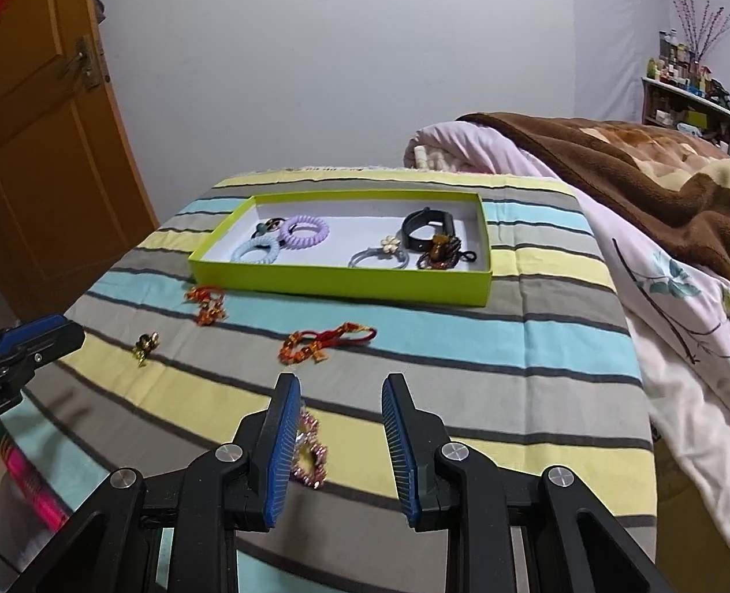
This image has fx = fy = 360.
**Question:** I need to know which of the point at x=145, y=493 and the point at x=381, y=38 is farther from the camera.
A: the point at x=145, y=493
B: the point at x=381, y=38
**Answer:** B

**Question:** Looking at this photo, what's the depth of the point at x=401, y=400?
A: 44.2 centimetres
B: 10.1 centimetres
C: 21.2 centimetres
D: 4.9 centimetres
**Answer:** B

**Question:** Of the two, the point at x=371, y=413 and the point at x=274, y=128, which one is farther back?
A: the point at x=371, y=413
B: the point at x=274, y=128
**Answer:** B

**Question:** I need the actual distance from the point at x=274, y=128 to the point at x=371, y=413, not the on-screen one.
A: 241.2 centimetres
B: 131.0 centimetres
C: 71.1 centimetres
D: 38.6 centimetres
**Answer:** B

